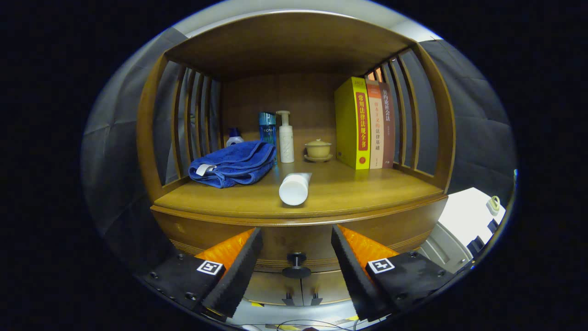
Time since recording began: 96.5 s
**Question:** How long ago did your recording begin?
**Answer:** 96.5 seconds ago

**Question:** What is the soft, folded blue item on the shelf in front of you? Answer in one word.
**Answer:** Towel

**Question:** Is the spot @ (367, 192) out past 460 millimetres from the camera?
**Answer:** no

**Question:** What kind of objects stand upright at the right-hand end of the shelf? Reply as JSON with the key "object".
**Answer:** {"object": "books"}

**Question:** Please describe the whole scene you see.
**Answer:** I'm facing a wooden cabinet with an open shelf and slatted sides, and my two gripper fingers reach in from the bottom of the view. On the shelf are a blue towel, some bottles, a small lidded cup, a white tube lying near the front edge and a few thick books. Below the shelf there are wooden drawers, and dark curtain-like material surrounds the cabinet.

